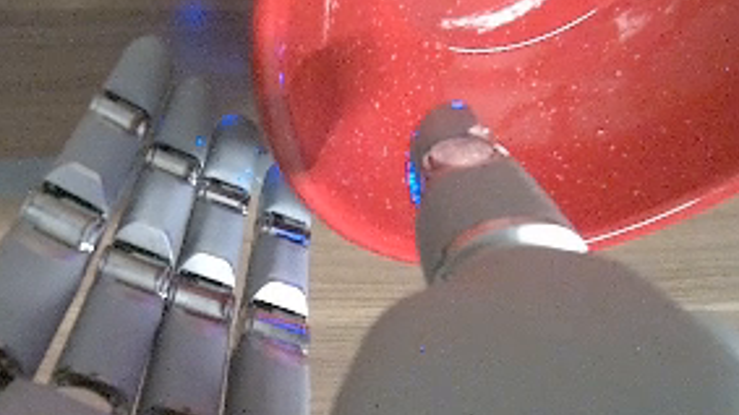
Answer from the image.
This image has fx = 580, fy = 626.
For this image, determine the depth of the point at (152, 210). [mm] 118 millimeters
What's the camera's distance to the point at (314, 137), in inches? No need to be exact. 6 inches
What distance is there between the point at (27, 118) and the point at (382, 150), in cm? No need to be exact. 11 centimeters
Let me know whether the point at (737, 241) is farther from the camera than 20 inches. nope
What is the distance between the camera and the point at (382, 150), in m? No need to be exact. 0.18 meters
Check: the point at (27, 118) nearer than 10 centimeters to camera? nope
